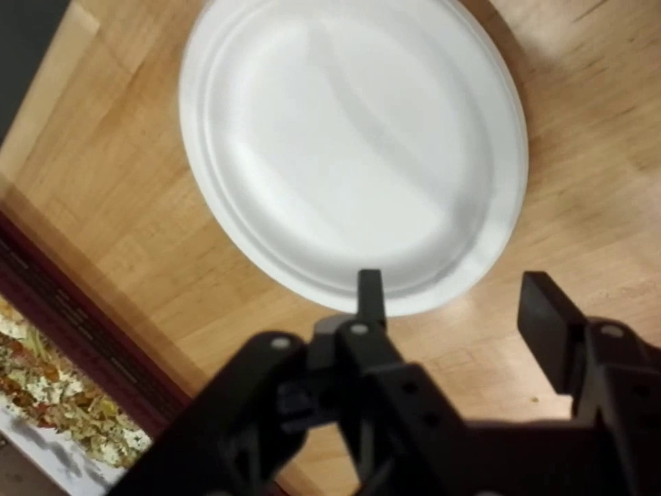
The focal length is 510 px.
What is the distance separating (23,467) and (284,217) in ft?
2.100

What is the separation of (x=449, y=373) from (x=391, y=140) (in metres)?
0.131

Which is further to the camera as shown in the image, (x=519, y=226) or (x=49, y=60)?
(x=49, y=60)

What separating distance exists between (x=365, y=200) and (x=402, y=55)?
0.064 meters

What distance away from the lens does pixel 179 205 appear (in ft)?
0.963

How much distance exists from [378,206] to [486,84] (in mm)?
71

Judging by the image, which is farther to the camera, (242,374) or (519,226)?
(519,226)

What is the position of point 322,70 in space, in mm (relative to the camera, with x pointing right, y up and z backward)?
(-3, 69, -197)

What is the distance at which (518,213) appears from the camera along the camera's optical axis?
0.181 metres

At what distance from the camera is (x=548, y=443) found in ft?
0.288

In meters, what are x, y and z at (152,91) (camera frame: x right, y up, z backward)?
(-0.088, 0.078, -0.258)

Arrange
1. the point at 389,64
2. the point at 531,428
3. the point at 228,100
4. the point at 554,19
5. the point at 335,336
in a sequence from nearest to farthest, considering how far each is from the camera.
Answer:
the point at 531,428
the point at 335,336
the point at 554,19
the point at 389,64
the point at 228,100

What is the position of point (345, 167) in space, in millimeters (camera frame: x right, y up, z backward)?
(7, 35, -217)

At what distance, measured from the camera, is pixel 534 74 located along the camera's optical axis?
0.170m

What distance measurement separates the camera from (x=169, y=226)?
307 millimetres

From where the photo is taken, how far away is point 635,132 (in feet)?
0.538

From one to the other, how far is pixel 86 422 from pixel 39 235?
20.3cm

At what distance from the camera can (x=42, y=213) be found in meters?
0.365

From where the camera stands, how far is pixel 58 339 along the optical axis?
0.364 meters

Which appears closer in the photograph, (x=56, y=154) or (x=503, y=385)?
(x=503, y=385)

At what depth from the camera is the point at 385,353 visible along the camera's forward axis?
4.44 inches

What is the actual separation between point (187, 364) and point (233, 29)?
0.259 metres

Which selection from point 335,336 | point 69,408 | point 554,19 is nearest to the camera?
point 335,336
